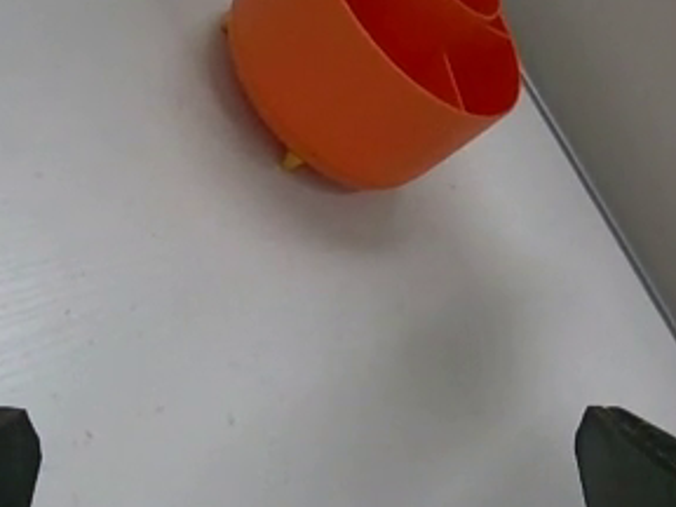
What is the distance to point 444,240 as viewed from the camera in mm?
572

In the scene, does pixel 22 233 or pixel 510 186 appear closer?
pixel 22 233

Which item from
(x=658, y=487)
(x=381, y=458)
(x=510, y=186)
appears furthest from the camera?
(x=510, y=186)

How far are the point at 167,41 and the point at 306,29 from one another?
0.08 metres

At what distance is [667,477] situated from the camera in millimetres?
111

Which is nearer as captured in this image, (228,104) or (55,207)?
(55,207)

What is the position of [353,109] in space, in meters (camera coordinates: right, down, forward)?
(0.007, -0.069, 0.453)

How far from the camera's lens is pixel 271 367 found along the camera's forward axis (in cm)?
42.2

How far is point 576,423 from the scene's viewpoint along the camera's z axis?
1.872ft

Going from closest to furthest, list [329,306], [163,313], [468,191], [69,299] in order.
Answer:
[69,299] < [163,313] < [329,306] < [468,191]

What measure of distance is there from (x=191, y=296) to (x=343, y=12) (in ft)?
0.48

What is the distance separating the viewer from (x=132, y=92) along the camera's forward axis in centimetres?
45.1

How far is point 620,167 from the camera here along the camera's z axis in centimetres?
79.3

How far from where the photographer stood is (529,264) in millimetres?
628

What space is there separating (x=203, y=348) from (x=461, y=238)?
0.23 m

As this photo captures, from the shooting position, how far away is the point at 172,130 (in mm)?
456

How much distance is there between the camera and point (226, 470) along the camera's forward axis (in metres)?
0.38

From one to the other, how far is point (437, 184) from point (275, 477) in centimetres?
26.4

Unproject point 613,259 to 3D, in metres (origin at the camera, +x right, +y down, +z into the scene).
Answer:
(0.216, 0.005, 0.720)

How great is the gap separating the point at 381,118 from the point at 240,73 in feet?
0.27

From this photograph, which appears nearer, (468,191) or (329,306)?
(329,306)

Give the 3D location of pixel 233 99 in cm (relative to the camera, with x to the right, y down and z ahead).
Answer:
(-5.6, -8.2, 50.0)

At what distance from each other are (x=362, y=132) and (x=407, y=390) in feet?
0.44
